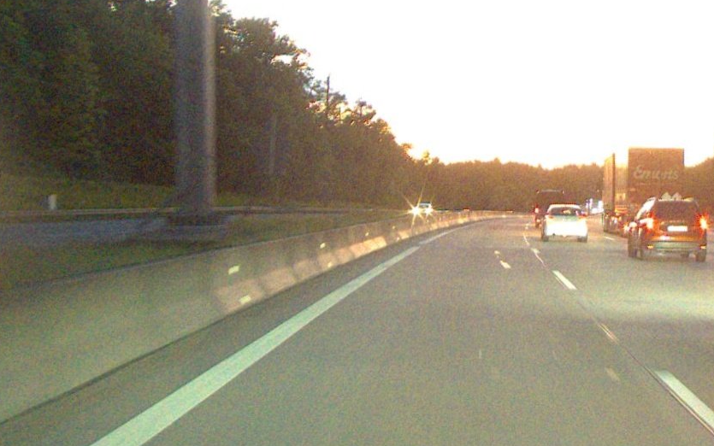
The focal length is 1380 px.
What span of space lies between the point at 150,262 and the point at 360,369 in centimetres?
358

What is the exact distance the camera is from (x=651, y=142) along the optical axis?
2344 inches

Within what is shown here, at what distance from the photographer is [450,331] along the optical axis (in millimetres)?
15108

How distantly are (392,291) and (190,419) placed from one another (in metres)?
12.3

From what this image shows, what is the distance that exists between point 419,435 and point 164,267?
7.14 meters

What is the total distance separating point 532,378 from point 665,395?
126 cm

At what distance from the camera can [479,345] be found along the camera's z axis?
13.6 metres

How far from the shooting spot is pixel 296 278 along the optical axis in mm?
24149

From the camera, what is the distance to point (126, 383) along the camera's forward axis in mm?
10902

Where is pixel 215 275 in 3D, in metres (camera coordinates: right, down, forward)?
(-1.79, 0.64, 17.96)

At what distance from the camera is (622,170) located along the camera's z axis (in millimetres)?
64303

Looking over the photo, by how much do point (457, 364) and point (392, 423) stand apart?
10.3 ft

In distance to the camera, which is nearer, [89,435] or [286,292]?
[89,435]

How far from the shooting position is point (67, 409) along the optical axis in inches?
378

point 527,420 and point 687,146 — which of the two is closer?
point 527,420

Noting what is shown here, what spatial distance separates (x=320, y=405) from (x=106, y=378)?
2.19 meters

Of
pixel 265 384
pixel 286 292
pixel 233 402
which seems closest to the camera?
pixel 233 402

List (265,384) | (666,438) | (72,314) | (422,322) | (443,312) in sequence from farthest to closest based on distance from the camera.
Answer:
(443,312) > (422,322) > (72,314) > (265,384) > (666,438)

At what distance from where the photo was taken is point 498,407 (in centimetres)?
973

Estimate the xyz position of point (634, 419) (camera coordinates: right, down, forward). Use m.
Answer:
(1.86, 1.26, 9.13)

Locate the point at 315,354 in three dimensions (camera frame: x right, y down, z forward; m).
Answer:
(-0.38, 1.15, 12.92)

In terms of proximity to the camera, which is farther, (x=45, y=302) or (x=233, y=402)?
(x=45, y=302)

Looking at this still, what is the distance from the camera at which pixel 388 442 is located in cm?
831
